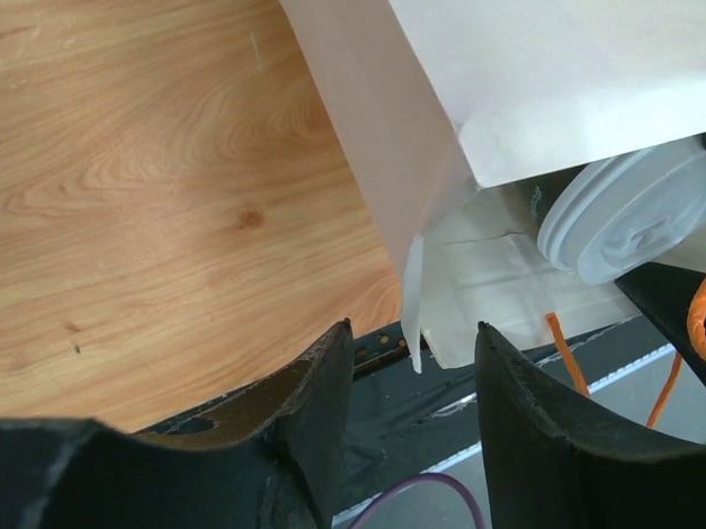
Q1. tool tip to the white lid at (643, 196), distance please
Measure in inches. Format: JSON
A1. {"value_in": 3.6}

